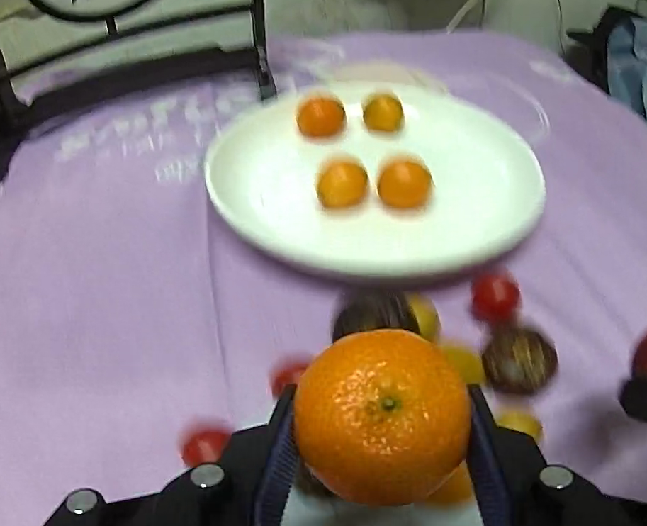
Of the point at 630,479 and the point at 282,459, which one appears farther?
the point at 630,479

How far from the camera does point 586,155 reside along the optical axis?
1.179 feet

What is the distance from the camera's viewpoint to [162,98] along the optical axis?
476 millimetres

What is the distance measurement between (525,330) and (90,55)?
116.3cm

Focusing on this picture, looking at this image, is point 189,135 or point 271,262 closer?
point 271,262

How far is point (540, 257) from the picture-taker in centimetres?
27.7

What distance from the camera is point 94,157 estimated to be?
393mm

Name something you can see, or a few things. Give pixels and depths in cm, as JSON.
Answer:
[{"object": "orange", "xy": [384, 415], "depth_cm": 8.8}, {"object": "purple tabletop", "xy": [26, 294], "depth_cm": 26.8}]

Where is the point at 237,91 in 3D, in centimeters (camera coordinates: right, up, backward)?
(-10.4, 19.9, -47.6)

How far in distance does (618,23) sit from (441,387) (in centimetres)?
123.5

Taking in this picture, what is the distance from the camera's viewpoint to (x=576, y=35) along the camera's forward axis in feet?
3.348

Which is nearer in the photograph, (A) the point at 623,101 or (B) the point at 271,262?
(B) the point at 271,262

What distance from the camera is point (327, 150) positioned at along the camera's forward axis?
1.219 ft

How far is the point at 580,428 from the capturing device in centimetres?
18.8

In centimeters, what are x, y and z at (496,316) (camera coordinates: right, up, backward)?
(9.6, -3.0, -22.9)

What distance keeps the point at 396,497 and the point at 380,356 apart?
1.34 inches

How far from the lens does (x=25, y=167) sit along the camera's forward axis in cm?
40.7

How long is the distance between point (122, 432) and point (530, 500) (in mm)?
202
